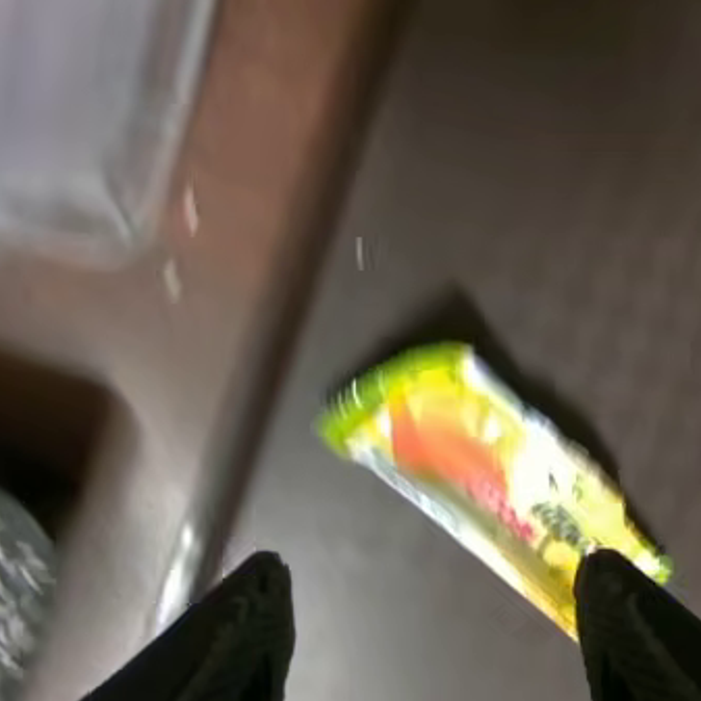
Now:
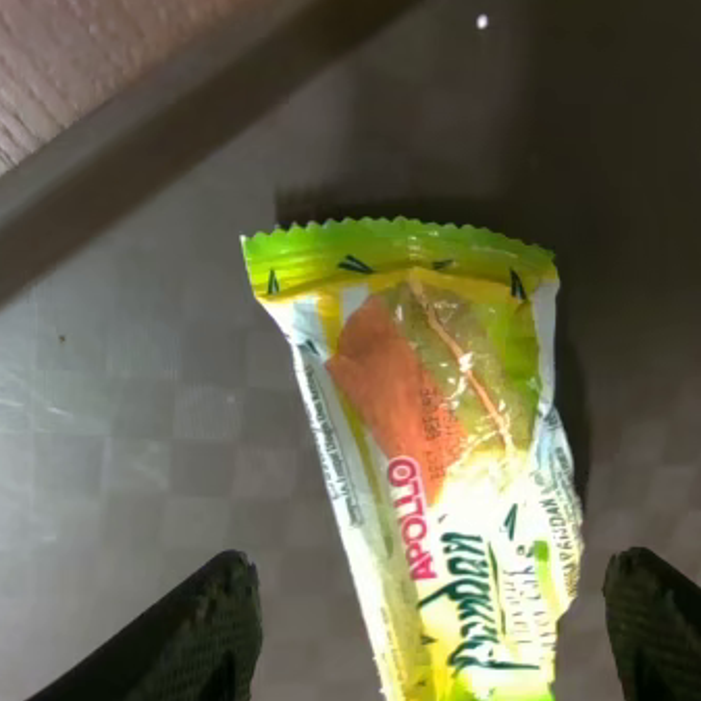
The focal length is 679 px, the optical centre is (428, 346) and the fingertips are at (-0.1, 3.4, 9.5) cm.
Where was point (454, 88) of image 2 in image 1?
[365, 295]
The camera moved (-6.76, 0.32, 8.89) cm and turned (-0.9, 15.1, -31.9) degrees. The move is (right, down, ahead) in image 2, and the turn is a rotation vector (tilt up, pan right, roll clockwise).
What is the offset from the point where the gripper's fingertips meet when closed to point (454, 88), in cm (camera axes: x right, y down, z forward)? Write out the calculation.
In image 1: (365, 295)
Lens distortion: small
With the camera's turn undone = (365, 295) rotated by (0.9, -15.1, 31.9) degrees = (228, 204)
Shift in x = 228 - 454 = -226 px
Pixels from centre = 228 - 428 = -200 px
Depth = (focal length * move right - pixels from centre * move ahead) / shift = (679 * (-6.76) - (-200) * 8.89) / (-226) = (-4590.04 - (-1778)) / (-226) = -2812.04 / (-226) = 12.4 cm
Right of the camera = (x - centre x) * depth / focal length = (454 - 428) * 12.4 / 679 = 0.5 cm
Down from the camera = (y - centre y) * depth / focal length = (88 - 346) * 12.4 / 679 = -4.7 cm
Offset = (right, down, depth) - fingertips = (0.5, -4.7, 12.4) - (-0.1, 3.4, 9.5) = (0.6, -8.1, 2.9) cm
If I closed now, would that point be between the fingertips? no
